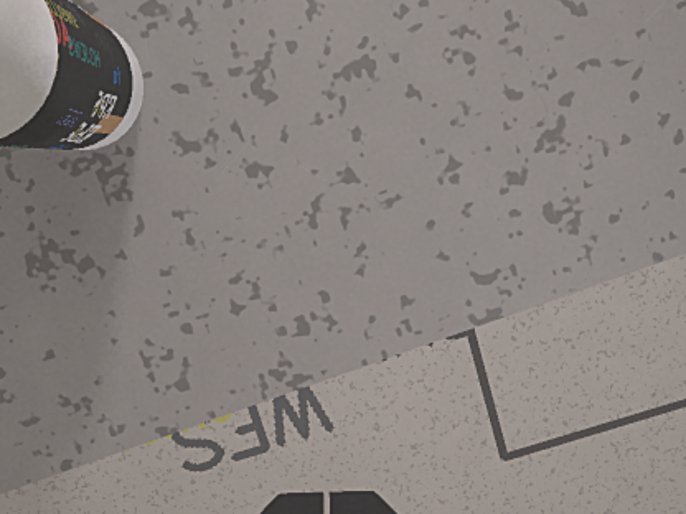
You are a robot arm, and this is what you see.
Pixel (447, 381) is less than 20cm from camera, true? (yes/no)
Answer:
No.
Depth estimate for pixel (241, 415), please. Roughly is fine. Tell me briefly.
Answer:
25cm.
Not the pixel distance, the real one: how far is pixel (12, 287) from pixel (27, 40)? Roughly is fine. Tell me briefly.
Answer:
Just about 13cm.
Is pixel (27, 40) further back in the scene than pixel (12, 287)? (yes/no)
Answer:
No.
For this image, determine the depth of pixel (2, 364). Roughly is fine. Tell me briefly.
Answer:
25cm from the camera.
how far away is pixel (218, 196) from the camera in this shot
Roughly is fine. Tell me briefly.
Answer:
Looks like 24cm.
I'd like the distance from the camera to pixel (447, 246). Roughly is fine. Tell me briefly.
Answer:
It's 25cm away.
